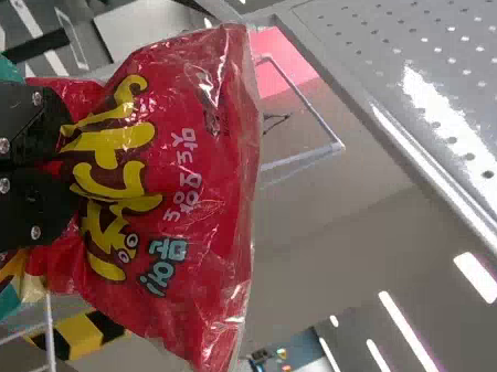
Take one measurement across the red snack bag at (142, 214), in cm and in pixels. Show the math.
Real size ≈ 12.9 cm
Edges: (138, 333), (150, 46)
Size in the image = sqrt((150 - 138)^2 + (333 - 46)^2) = 287 px
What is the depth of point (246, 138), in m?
0.202
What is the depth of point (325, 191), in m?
1.475
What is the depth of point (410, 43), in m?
0.351
